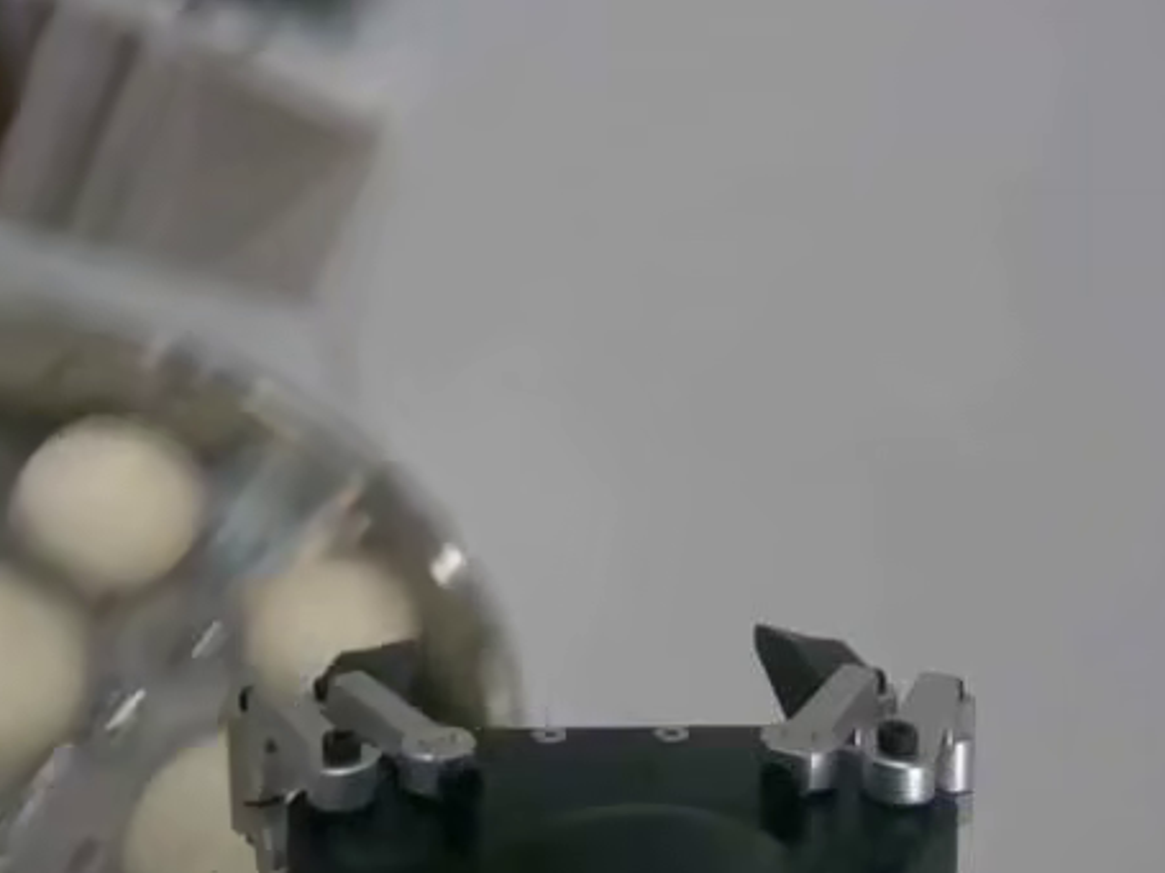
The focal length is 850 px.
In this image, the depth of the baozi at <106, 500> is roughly 0.354 metres.
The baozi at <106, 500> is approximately 0.076 metres in width.
